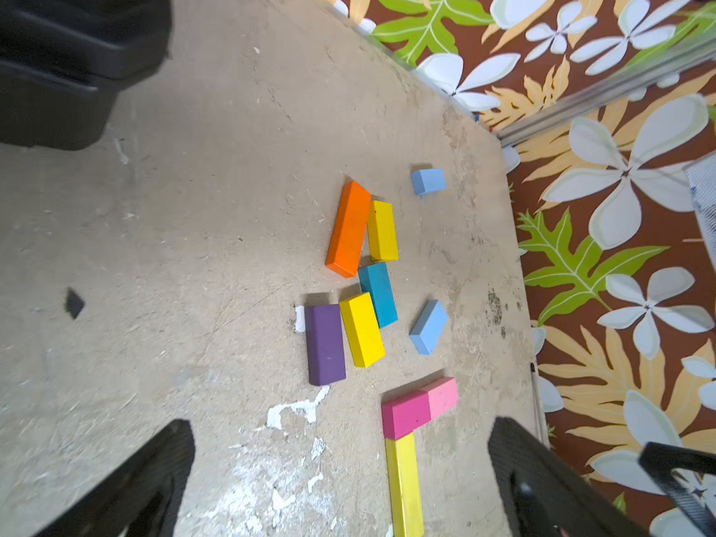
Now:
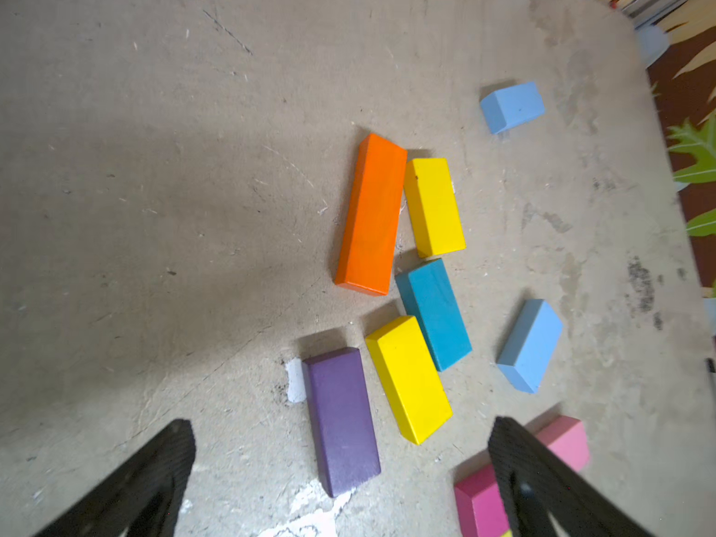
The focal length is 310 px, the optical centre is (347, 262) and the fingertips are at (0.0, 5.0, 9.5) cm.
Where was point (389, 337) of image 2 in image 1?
[355, 301]
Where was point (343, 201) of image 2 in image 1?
[333, 217]
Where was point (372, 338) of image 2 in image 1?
[345, 300]
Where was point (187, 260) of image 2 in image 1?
[248, 233]
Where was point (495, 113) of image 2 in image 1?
[419, 182]
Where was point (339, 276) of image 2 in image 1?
[329, 260]
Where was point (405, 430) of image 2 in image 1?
[358, 361]
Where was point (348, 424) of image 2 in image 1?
[331, 345]
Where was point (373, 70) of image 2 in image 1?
[354, 143]
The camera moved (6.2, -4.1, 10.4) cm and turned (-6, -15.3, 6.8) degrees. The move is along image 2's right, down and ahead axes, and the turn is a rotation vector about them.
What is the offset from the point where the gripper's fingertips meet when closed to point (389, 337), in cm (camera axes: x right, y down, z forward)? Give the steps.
Same point in image 1: (355, 301)
Lens distortion: small
With the camera's turn undone = (355, 301) rotated by (6, 15.3, -6.8) degrees = (443, 263)
Parallax in y = 263 - 337 = -74 px
Pixels from centre = 263 - 262 = 1 px
Depth = (focal length * move down - pixels from centre * move ahead) / parallax = (310 * (-4.1) - 1 * 10.4) / (-74) = (-1271 - 10.4) / (-74) = -1281.4 / (-74) = 17.3 cm
Right of the camera ≈ 2.4 cm
Down from the camera ≈ 3.9 cm
Offset = (right, down, depth) - fingertips = (2.4, 3.9, 17.3) - (0.0, 5.0, 9.5) = (2.4, -1.1, 7.8) cm
Would closing now pinch that exact spot? no
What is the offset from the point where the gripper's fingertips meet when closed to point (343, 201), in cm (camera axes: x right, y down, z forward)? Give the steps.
Same point in image 1: (333, 217)
Lens distortion: small
With the camera's turn undone = (333, 217) rotated by (6, 15.3, -6.8) degrees = (410, 179)
Parallax in x = 410 - 343 = 67 px
Pixels from centre = 410 - 347 = 63 px
Depth = (focal length * move right - pixels from centre * move ahead) / parallax = (310 * 6.2 - 63 * 10.4) / 67 = (1922 - 655.2) / 67 = 1266.8 / 67 = 18.9 cm
Right of the camera ≈ -0.2 cm
Down from the camera ≈ -3.4 cm
Offset = (right, down, depth) - fingertips = (-0.2, -3.4, 18.9) - (0.0, 5.0, 9.5) = (-0.2, -8.4, 9.4) cm
Would closing now pinch that exact spot? no
